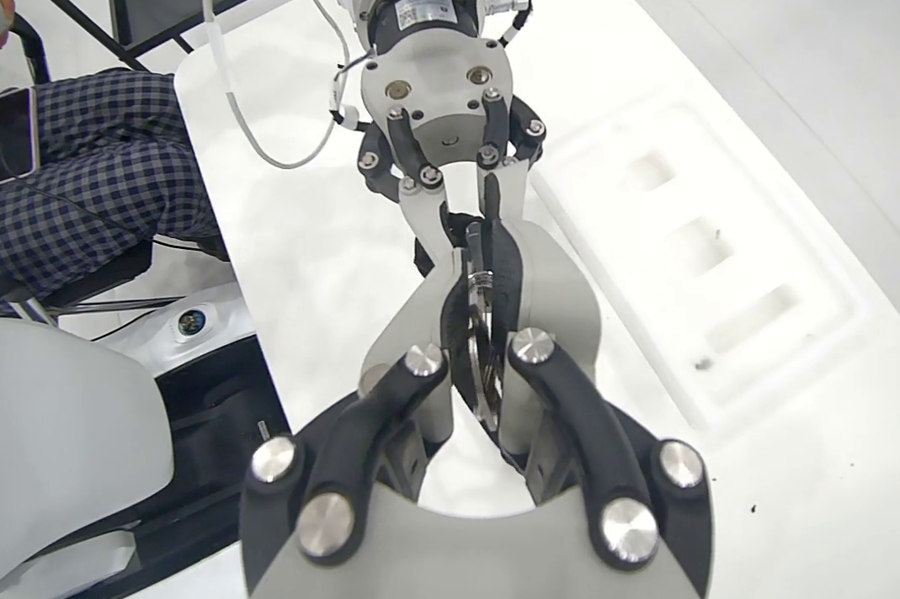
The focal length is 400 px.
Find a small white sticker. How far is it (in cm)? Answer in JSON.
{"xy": [421, 7], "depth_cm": 20.2}
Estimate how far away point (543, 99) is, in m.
0.481
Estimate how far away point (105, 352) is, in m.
0.364
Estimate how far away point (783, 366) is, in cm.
35.6
